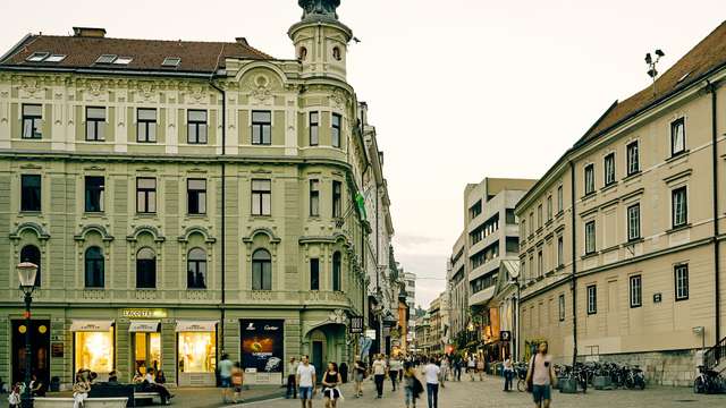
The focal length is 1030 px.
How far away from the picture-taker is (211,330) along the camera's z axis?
165 ft

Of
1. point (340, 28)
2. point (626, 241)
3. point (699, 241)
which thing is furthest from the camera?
point (340, 28)

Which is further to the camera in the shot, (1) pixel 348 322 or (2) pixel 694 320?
(1) pixel 348 322

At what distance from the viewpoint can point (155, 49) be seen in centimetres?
5506

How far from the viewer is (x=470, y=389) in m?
48.0

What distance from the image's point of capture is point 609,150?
47.9 meters

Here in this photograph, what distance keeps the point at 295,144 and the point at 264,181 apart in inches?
95.5

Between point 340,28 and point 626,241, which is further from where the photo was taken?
point 340,28

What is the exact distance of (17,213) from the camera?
1960 inches

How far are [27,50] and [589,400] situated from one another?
3480 cm

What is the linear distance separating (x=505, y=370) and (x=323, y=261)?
11.1 meters

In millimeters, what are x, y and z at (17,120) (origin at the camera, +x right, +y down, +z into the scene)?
(-16846, -4066, 50031)

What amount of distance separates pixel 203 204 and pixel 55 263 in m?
7.68

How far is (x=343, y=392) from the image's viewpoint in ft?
149

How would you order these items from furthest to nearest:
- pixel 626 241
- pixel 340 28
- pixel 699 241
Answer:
pixel 340 28
pixel 626 241
pixel 699 241

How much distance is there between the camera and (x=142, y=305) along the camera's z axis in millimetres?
50188

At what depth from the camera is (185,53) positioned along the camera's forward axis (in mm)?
54781

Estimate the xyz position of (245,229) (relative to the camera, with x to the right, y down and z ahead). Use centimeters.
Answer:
(-583, 127, 5094)

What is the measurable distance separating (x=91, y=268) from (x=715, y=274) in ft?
95.9

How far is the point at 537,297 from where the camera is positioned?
217 ft

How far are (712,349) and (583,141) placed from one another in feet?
65.3

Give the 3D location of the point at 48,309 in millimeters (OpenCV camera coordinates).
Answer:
(-15180, 5115, 49469)

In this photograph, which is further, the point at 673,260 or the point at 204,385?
the point at 204,385
